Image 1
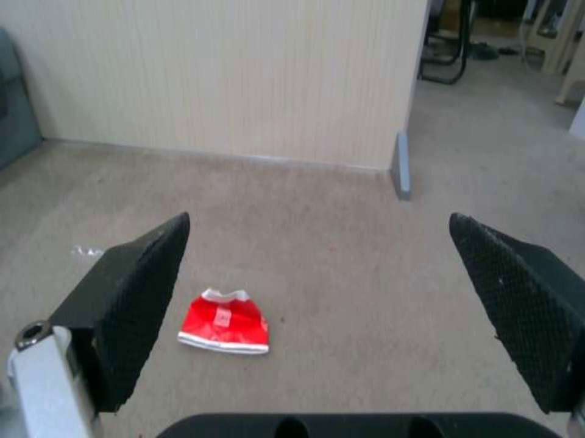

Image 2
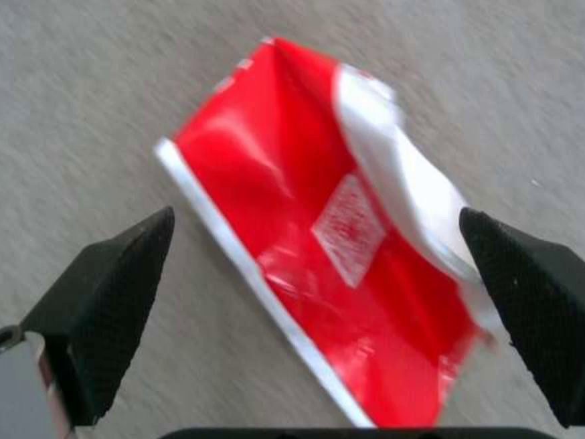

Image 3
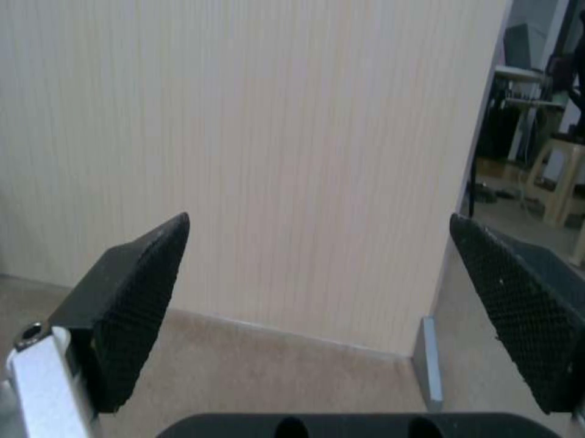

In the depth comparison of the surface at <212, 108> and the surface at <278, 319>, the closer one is the surface at <212, 108>.
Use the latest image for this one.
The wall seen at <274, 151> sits 67.9cm from the camera.
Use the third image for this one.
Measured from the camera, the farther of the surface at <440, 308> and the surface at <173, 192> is the surface at <440, 308>.
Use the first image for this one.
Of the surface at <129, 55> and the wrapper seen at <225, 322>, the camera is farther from the surface at <129, 55>.
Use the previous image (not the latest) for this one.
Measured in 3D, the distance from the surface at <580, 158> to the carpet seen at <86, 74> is 29.6cm.
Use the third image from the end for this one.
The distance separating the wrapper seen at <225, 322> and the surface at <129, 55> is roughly 74.5cm.
